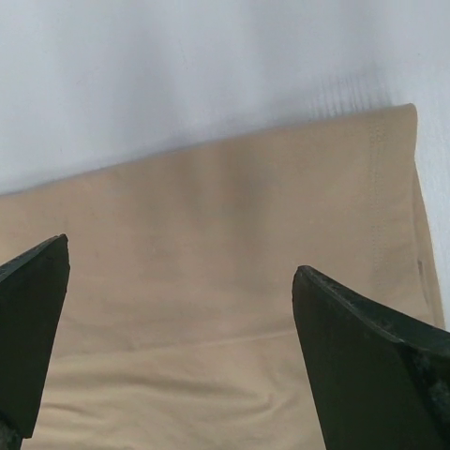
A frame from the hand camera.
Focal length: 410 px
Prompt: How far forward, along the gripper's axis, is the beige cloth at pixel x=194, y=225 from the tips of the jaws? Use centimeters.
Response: 8.2 centimeters

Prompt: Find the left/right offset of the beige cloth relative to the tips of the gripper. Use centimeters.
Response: right by 0.9 centimeters

